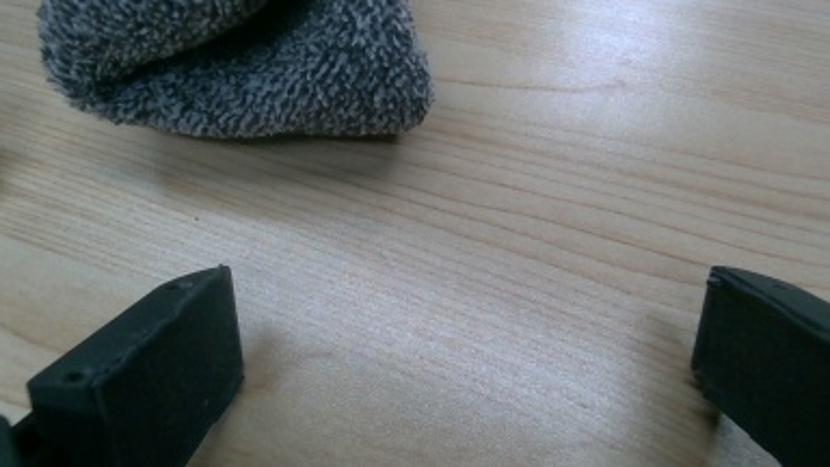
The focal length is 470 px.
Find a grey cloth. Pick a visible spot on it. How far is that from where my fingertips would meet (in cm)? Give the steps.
Where the fingertips would meet: pixel (464, 282), depth ≈ 11.2 cm
Grey cloth: pixel (238, 61), depth ≈ 10.1 cm
Forward = object depth - fingertip depth = 10.1 - 11.2 = -1.1 cm
Right of the fingertips ≈ -5.0 cm
Down from the fingertips ≈ -4.8 cm
Straight-line distance = √(forward² + right² + down²) = √((-1.1)² + (-5.0)² + (-4.8)²) = 7.0 cm
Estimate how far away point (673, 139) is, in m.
0.12
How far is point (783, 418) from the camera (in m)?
0.07
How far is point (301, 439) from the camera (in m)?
0.09
